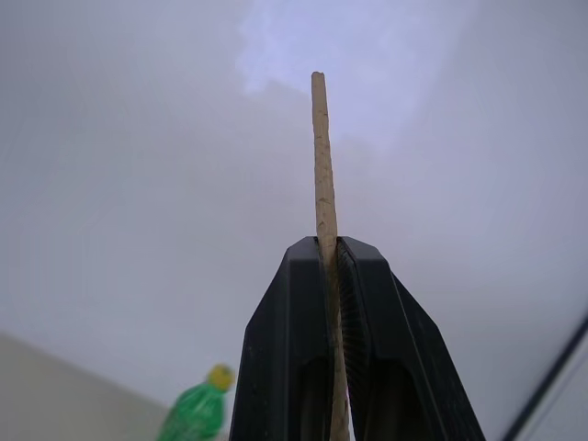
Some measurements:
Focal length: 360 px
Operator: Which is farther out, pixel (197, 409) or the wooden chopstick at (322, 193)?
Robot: pixel (197, 409)
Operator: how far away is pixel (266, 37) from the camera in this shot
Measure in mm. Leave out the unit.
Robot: 527
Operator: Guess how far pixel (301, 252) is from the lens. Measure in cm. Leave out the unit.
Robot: 8.3
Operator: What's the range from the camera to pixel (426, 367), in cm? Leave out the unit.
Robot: 6.1
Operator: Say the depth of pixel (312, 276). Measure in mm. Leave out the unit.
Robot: 73
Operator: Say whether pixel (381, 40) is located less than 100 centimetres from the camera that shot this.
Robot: Yes.
